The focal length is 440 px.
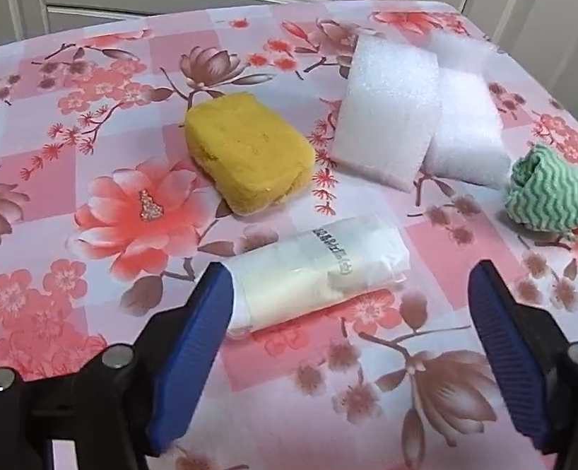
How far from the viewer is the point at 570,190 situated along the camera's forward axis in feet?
0.689

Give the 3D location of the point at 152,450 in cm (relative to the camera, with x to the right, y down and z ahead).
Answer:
(-2.6, 4.0, 7.1)

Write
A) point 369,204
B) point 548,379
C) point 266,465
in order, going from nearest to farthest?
1. point 548,379
2. point 266,465
3. point 369,204

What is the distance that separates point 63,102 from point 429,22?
0.351m

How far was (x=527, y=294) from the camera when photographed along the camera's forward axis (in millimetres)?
217

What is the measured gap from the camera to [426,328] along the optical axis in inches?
7.98

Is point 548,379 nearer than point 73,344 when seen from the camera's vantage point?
Yes

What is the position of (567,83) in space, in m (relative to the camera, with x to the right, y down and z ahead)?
(0.477, -0.248, 0.604)

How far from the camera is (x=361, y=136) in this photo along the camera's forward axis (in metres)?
0.227

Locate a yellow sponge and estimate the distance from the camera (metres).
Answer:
(247, 158), 0.212 metres

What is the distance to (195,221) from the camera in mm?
225

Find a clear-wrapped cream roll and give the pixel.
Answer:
(326, 276)

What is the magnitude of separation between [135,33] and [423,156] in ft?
0.831

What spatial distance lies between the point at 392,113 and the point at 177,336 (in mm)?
169

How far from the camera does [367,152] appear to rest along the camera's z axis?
23.5 cm

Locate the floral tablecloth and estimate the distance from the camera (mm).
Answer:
[0,262], 195 mm

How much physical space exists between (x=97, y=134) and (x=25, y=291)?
0.366ft

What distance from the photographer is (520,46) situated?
0.571m

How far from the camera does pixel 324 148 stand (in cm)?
26.6

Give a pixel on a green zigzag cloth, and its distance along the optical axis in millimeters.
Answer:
(562, 194), 210 millimeters

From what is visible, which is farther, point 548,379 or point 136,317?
point 136,317
